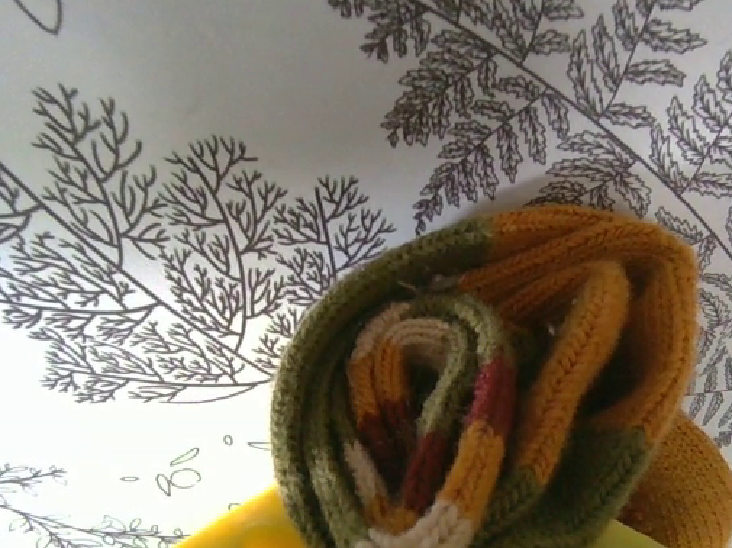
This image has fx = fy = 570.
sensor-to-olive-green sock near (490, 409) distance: 6.5 centimetres
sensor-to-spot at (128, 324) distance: 8.8 centimetres
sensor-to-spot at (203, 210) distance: 7.8 centimetres
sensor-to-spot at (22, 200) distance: 7.5 centimetres
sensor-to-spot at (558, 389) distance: 6.9 centimetres
